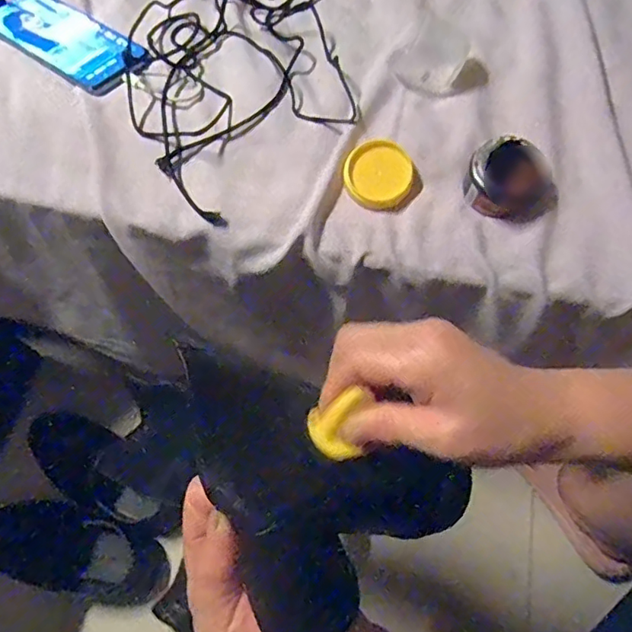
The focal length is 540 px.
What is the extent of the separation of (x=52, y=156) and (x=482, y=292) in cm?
37.8

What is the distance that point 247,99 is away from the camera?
1.532 ft

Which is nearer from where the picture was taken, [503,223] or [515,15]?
[503,223]

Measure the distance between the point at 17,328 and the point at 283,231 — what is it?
1.436 feet

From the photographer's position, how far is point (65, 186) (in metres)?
0.46

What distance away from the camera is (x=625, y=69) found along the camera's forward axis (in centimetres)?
47.7

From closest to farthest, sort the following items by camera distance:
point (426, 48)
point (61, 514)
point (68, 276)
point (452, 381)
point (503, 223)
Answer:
point (452, 381) → point (503, 223) → point (426, 48) → point (68, 276) → point (61, 514)

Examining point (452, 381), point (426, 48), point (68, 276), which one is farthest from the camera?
point (68, 276)

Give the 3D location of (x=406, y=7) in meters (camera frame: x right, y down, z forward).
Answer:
(0.087, -0.299, 0.515)

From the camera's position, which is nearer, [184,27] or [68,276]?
[184,27]

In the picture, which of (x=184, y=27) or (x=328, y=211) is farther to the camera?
(x=184, y=27)

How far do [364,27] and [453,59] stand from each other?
98 millimetres

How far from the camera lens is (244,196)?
45.0cm

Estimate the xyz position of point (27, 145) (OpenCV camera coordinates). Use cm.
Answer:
(-24.8, -14.6, 45.4)

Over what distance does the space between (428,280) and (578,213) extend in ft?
0.42

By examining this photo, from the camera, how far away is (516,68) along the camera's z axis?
0.47 meters

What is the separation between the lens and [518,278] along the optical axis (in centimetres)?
42.6

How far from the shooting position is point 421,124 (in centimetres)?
45.3

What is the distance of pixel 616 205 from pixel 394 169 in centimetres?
17.7

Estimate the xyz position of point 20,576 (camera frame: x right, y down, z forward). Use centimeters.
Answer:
(-39.6, 34.9, 72.9)

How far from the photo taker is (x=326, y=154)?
0.45m

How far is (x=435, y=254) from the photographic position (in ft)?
1.42

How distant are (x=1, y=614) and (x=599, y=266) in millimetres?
804
